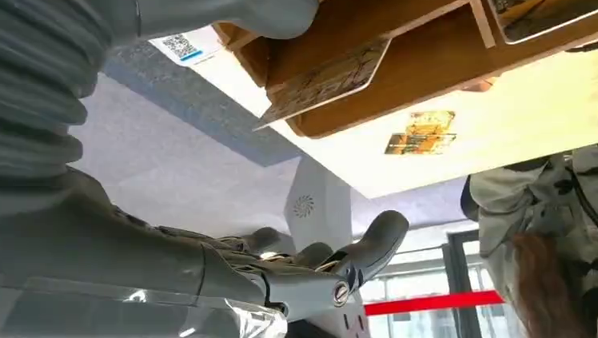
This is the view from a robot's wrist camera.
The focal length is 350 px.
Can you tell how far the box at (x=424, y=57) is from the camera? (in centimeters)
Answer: 15.8
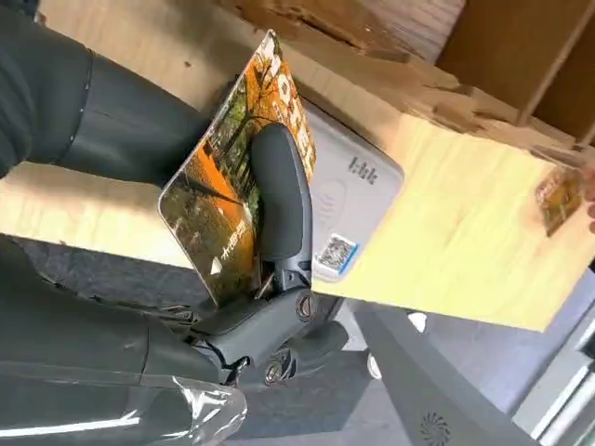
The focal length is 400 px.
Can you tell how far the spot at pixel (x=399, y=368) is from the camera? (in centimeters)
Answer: 132.3
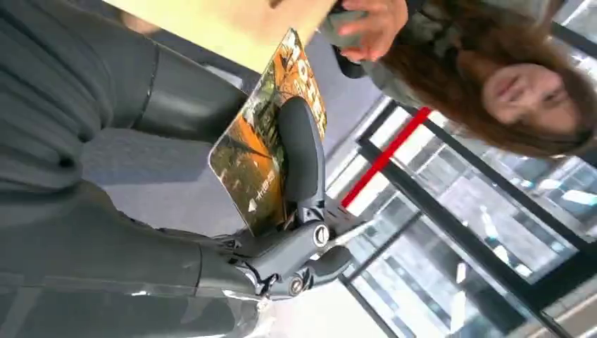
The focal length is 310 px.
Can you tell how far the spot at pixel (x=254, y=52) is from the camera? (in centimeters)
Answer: 58.3
